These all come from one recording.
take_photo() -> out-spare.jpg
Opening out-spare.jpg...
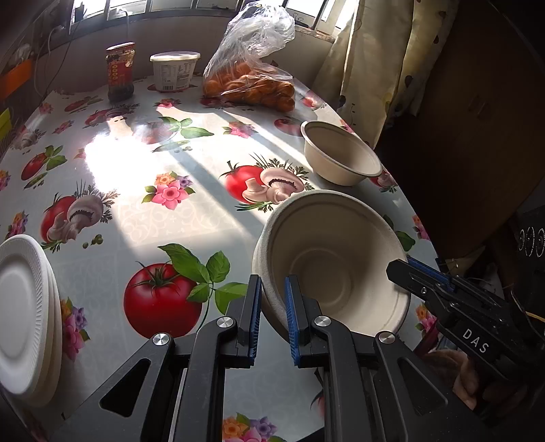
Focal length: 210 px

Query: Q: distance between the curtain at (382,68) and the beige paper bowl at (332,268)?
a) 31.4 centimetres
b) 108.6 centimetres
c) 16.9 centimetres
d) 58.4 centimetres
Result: d
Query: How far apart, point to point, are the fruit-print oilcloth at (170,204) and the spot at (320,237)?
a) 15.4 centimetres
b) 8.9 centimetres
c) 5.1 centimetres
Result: a
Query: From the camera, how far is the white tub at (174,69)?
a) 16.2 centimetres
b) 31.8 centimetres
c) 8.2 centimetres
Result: b
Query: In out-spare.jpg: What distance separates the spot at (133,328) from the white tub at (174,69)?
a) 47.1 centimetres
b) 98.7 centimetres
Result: a
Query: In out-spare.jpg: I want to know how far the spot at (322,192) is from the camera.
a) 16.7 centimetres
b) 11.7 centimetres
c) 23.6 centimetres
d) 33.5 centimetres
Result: a
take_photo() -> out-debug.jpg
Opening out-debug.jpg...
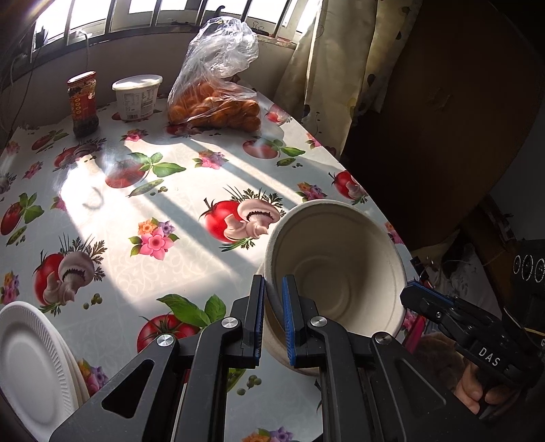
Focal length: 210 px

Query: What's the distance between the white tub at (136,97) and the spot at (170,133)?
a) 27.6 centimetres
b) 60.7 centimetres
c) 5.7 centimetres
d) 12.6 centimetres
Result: d
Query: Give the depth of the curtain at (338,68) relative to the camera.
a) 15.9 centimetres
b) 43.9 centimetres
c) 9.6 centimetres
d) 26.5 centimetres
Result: b
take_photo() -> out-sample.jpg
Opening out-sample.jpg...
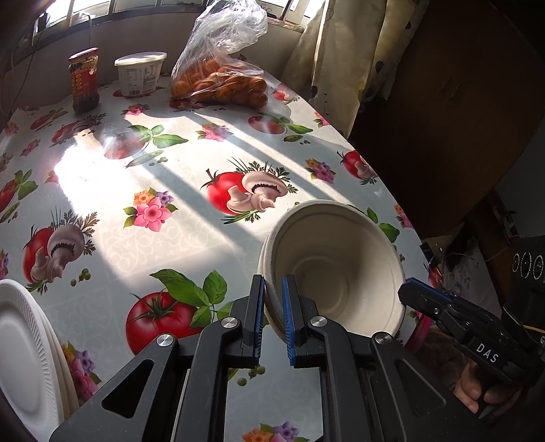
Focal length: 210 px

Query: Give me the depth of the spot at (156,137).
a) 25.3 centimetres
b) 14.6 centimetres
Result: a
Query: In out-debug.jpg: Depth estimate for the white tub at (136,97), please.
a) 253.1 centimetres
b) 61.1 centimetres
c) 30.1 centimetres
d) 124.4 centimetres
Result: c
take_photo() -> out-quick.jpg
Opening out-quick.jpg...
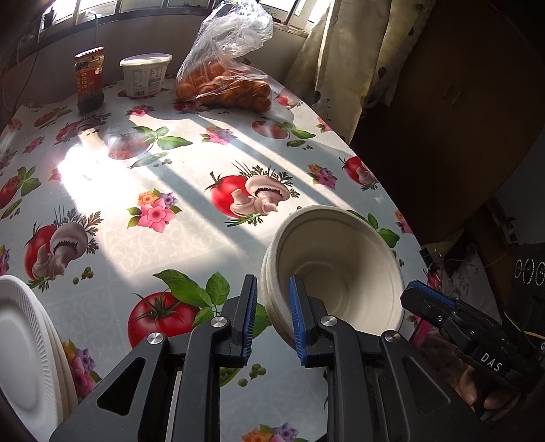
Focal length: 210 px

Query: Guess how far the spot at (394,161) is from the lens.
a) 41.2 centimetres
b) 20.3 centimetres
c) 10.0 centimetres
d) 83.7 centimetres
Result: d
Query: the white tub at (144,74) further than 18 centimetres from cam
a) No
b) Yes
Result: b
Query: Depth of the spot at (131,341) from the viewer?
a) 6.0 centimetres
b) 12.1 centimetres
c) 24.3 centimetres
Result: b
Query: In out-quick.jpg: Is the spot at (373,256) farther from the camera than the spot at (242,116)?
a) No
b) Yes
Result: a
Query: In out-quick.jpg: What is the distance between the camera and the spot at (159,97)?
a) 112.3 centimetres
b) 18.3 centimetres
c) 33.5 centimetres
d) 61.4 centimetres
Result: c
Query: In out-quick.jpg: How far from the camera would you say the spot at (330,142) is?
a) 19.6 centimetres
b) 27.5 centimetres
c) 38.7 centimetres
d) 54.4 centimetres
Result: c
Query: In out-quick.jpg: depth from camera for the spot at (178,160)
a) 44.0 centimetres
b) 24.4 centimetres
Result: b
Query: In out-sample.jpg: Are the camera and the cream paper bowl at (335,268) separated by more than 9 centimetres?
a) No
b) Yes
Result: b
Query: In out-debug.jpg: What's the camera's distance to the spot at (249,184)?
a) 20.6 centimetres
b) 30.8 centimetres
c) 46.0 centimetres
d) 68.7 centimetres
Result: b
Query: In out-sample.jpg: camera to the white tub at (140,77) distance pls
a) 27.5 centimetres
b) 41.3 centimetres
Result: a
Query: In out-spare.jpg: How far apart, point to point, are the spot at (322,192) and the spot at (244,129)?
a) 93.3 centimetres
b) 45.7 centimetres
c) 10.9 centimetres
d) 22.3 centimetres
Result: d
